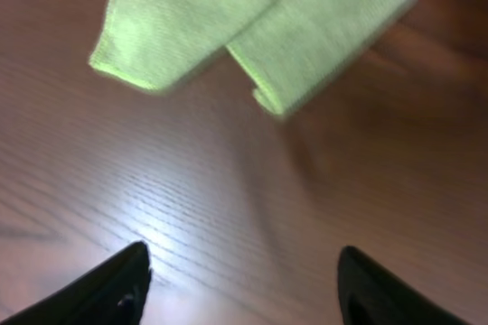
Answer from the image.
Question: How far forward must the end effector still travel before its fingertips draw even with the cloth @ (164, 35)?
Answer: The along-axis distance from the fingertips to the cloth @ (164, 35) works out to 123 mm.

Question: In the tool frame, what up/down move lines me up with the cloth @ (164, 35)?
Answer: The up/down move of the end effector in its own frame that lines it up with the cloth @ (164, 35) is 67 mm up.

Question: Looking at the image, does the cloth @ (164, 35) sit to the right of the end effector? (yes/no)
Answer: no

